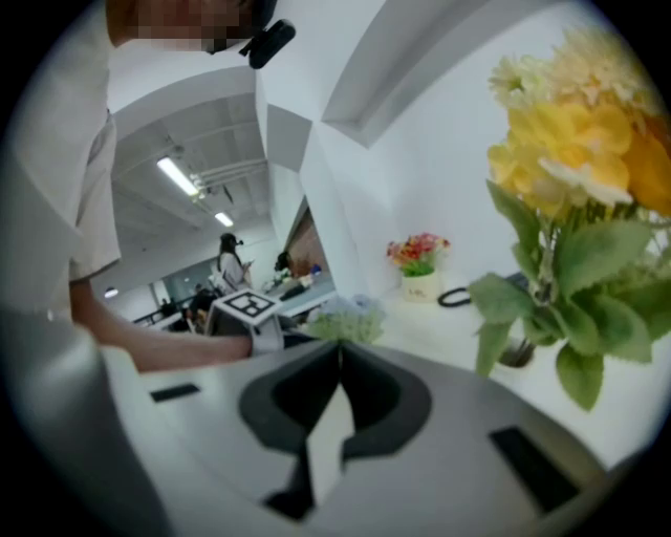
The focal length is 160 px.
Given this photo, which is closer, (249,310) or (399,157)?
(249,310)

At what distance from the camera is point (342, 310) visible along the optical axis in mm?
270

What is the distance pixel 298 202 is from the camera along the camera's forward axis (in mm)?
1358

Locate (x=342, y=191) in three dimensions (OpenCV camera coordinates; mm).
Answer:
(13, -250, 521)

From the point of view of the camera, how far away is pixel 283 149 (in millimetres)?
686

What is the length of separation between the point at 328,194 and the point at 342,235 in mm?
173

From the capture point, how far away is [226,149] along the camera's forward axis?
2167 mm

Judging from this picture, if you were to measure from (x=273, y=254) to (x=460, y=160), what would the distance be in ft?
17.889

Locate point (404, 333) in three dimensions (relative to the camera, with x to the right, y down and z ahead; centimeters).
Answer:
(14.8, 15.8, 32.3)

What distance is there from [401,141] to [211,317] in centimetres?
64.1

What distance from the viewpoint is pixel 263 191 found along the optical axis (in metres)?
3.901

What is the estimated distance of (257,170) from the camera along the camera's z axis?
2.667m

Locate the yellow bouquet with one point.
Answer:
(571, 157)

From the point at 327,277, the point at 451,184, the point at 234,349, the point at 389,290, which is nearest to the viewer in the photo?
the point at 234,349

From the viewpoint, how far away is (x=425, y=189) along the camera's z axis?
0.417 meters

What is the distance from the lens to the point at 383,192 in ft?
1.897

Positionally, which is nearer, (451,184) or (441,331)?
(441,331)

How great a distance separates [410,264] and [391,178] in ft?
1.096
